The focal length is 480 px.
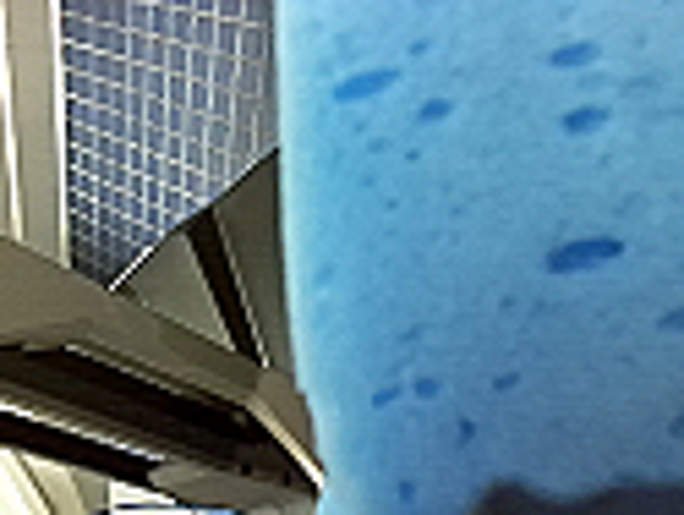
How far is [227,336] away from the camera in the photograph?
0.53 meters

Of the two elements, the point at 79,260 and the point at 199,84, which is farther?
the point at 79,260

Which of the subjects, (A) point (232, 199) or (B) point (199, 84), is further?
(B) point (199, 84)

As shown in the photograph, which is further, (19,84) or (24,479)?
(19,84)

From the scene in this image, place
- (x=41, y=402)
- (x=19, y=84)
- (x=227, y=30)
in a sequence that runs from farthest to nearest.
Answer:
(x=19, y=84) > (x=227, y=30) > (x=41, y=402)

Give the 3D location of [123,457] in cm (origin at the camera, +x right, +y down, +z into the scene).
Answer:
(-15.3, 14.0, 33.6)

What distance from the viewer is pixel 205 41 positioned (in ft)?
2.63

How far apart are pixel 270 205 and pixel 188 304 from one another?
15.9cm

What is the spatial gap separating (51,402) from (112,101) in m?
0.87

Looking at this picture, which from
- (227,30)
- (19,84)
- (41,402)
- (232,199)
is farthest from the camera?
(19,84)

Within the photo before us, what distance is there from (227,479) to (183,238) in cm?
30.9

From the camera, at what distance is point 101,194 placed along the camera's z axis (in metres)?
1.07

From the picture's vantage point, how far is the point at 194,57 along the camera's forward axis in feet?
2.70

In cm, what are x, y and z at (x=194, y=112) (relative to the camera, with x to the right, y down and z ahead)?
(-26.3, -25.8, 85.9)

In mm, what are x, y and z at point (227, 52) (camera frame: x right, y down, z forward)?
(-186, -334, 783)

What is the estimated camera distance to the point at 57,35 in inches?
40.04

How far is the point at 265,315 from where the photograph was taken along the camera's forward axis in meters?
0.53

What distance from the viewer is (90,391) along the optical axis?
0.872 feet

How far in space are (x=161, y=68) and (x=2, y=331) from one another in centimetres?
75.2

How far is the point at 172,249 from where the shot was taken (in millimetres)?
563

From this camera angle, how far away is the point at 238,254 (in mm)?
554

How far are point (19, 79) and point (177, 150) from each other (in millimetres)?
399

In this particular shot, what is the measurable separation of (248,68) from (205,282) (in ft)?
1.31
